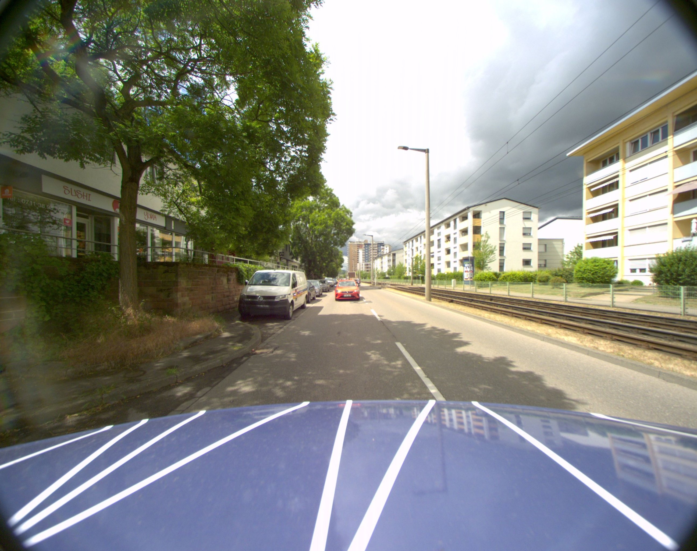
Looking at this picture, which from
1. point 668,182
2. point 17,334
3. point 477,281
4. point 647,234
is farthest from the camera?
point 477,281

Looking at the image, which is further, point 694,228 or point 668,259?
point 694,228

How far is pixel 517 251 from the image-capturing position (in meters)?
42.1

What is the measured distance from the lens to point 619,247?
2233cm

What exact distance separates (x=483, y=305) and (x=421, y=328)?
30.2 feet

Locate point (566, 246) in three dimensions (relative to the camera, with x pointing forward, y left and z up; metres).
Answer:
(43.38, -38.39, 5.67)

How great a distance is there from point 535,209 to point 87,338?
54.1 m

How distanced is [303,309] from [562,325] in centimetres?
1070

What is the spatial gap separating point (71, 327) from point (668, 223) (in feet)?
108

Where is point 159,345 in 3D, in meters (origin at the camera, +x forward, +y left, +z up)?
(4.49, 3.49, -1.24)

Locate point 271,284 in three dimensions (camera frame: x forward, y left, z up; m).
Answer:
(10.74, 3.43, -0.27)

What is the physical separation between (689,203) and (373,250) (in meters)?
35.4

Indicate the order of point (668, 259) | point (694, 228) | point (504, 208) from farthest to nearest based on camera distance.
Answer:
point (504, 208)
point (694, 228)
point (668, 259)

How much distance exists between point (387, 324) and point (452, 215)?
45467 mm

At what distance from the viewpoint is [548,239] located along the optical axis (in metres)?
43.5

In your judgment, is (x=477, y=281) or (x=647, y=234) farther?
(x=477, y=281)

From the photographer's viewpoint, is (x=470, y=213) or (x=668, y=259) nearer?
(x=668, y=259)

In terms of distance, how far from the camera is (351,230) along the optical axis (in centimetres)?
3057

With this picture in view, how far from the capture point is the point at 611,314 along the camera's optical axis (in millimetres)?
10557

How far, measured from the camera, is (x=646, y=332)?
7687mm

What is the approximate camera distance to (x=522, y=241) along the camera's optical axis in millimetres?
42052

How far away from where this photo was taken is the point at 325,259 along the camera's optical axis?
3654 centimetres

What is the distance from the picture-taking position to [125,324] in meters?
5.08
